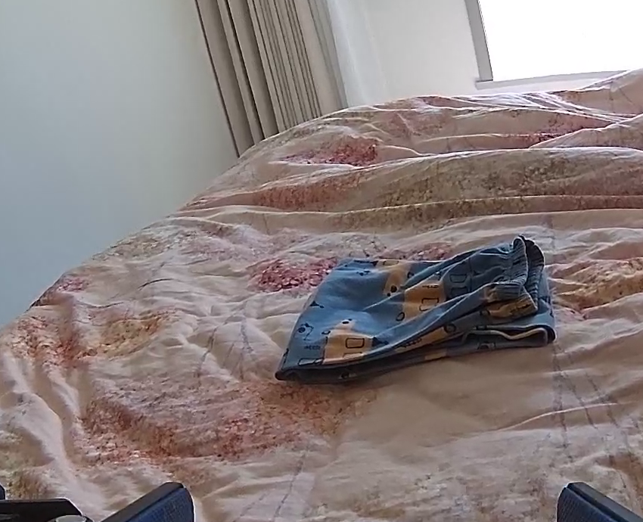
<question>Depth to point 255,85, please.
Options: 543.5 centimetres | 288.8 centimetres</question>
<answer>288.8 centimetres</answer>
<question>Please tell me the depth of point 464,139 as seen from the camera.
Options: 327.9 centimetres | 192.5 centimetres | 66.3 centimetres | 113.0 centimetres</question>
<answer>113.0 centimetres</answer>
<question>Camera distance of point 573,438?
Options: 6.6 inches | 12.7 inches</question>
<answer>12.7 inches</answer>
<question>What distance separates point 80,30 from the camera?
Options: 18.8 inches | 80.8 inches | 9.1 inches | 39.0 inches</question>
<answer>80.8 inches</answer>
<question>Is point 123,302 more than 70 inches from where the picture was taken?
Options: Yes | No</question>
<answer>No</answer>
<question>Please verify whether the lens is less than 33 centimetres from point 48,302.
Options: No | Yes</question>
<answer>No</answer>
